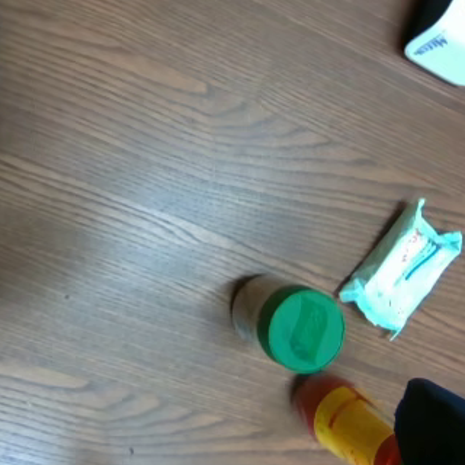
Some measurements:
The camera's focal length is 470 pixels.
the teal packet distance (gripper tips): 40.6 cm
